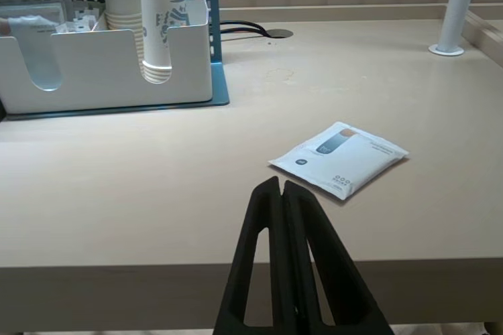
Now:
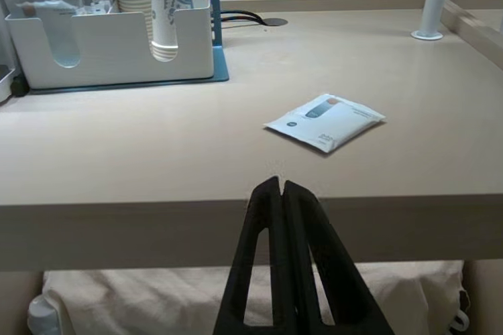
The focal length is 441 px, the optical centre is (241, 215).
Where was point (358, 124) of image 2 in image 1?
[378, 162]
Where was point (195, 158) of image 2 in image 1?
[190, 205]
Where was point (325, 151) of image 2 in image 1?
[341, 198]
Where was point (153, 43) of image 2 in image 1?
[144, 62]
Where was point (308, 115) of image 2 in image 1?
[319, 150]
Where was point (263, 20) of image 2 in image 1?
[267, 31]
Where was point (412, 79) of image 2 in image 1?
[434, 103]
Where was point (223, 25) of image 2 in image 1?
[223, 38]
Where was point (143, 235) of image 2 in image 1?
[129, 298]
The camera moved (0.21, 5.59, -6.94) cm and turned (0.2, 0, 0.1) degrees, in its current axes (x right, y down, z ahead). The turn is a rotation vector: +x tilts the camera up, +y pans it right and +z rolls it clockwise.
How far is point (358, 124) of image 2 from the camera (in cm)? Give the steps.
Same point in image 1: (378, 162)
Lens distortion: small
Without the rotation = (378, 162) rotated by (-0.2, 0, -0.1) degrees = (378, 163)
Disparity in y = 163 - 124 = 39 px
Pixels from centre = 163 - 215 = -52 px
Depth = (focal length * move down - pixels from centre * move ahead) / disparity = (441 * 5.59 - (-52) * (-6.94)) / 39 = (2465.19 - 360.88) / 39 = 2104.31 / 39 = 54.0 cm
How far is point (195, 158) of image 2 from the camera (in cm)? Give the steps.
Same point in image 1: (190, 205)
Lens distortion: small
Without the rotation = (190, 205) rotated by (-0.2, 0, -0.1) degrees = (190, 207)
Disparity in y = 207 - 158 = 49 px
Pixels from centre = 207 - 215 = -8 px
Depth = (focal length * move down - pixels from centre * move ahead) / disparity = (441 * 5.59 - (-8) * (-6.94)) / 49 = (2465.19 - 55.52) / 49 = 2409.67 / 49 = 49.2 cm
